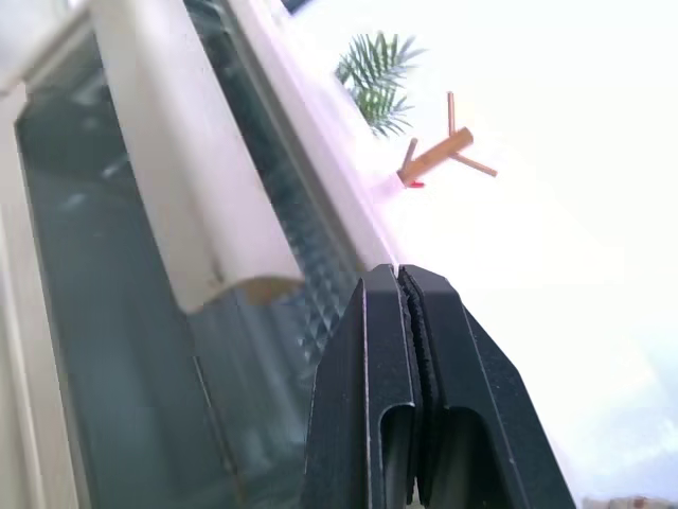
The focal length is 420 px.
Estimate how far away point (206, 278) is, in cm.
9.6
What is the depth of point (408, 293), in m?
0.079
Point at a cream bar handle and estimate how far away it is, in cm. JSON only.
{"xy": [181, 171], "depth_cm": 10.5}
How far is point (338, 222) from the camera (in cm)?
12.4
